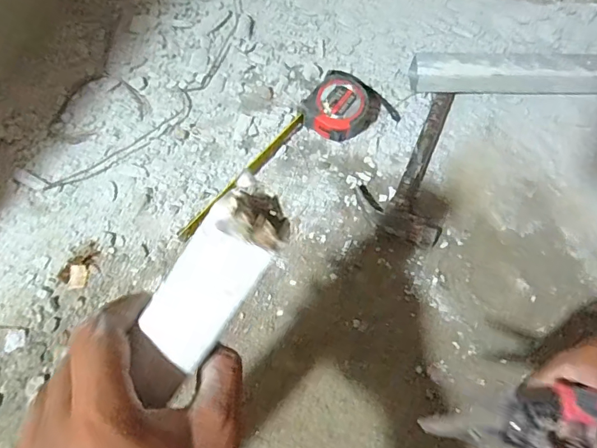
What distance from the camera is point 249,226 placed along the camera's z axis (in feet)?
0.640

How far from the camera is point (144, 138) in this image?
59.6cm

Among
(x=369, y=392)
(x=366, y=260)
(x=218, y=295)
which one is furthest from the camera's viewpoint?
(x=366, y=260)

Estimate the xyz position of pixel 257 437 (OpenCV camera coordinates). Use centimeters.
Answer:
(-4.1, 21.6, 45.8)

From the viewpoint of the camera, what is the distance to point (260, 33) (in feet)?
2.191

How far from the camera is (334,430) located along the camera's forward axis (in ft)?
1.510

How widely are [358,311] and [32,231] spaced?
0.402 metres

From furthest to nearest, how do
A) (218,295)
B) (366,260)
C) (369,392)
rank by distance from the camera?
(366,260) > (369,392) > (218,295)

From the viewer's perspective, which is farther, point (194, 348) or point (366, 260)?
point (366, 260)

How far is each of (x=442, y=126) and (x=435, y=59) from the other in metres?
0.087

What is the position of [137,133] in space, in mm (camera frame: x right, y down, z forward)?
(-216, -121, 600)

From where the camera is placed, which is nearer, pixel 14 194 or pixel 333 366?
pixel 333 366

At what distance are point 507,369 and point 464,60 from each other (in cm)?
38.2

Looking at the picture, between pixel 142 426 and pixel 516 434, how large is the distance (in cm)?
25.9

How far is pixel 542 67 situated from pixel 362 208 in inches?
11.95

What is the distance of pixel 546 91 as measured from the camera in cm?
59.9

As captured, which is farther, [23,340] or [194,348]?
[23,340]

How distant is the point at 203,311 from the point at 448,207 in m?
0.421

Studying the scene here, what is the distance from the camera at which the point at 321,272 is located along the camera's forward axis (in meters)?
0.523

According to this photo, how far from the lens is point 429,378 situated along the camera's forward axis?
1.570ft

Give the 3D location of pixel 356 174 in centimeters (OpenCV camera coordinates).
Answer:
(7.5, -6.4, 57.1)

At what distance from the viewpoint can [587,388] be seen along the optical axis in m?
0.322

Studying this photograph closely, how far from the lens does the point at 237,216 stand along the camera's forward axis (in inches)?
7.67
